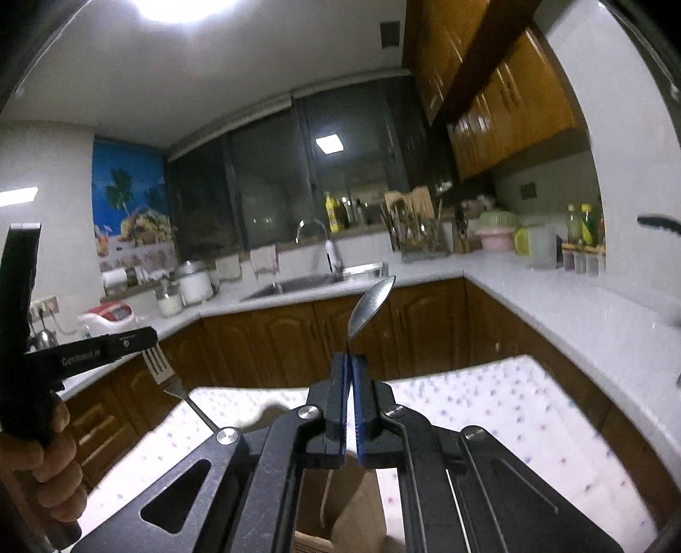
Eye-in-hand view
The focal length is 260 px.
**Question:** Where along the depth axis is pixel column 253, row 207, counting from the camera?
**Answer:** Pixel column 253, row 207 sits about 6.3 ft away.

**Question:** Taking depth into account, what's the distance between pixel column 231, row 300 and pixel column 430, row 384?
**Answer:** Close to 4.3 ft.

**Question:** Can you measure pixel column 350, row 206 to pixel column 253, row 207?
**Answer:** I'd say 2.6 ft.

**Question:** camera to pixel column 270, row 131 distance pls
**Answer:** It's 5.7 ft away.

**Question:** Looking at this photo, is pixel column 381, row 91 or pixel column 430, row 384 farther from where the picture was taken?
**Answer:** pixel column 381, row 91

